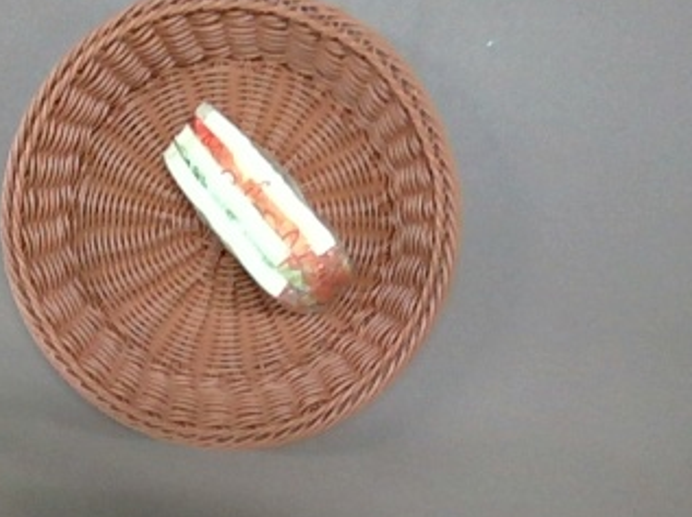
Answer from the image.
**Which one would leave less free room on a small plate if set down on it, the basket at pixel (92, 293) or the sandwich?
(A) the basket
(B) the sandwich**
A

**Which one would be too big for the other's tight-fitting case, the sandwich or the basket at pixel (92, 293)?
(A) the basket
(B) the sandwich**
A

